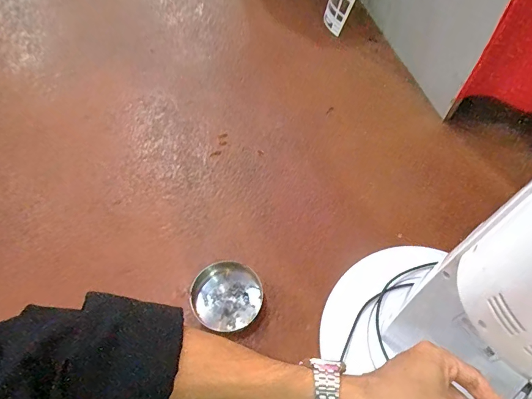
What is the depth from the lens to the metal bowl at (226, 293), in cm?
65.7
